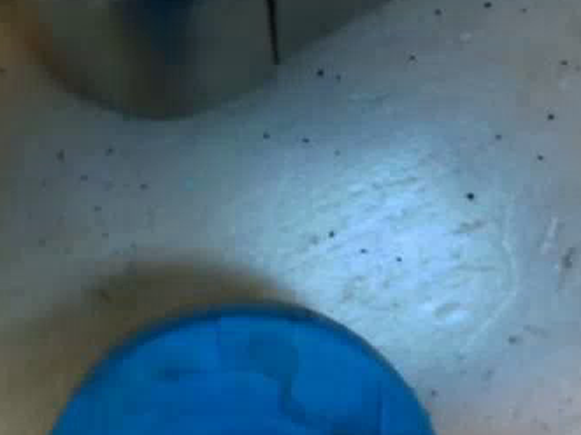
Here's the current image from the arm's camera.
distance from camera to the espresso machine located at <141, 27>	10.9 cm
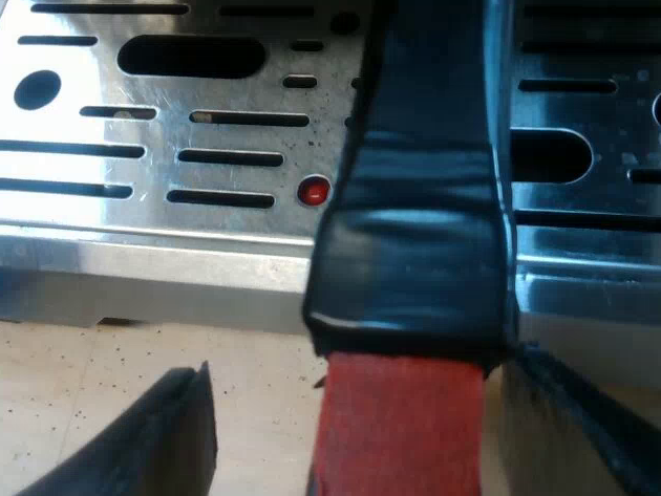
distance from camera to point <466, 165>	8.9 cm
